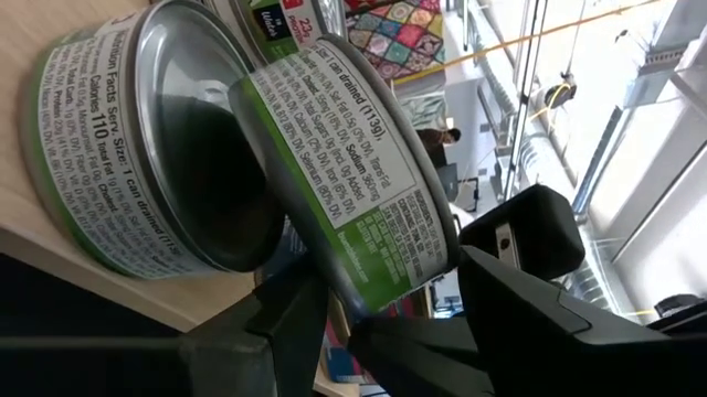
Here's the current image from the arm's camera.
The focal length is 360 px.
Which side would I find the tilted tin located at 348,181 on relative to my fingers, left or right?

Left.

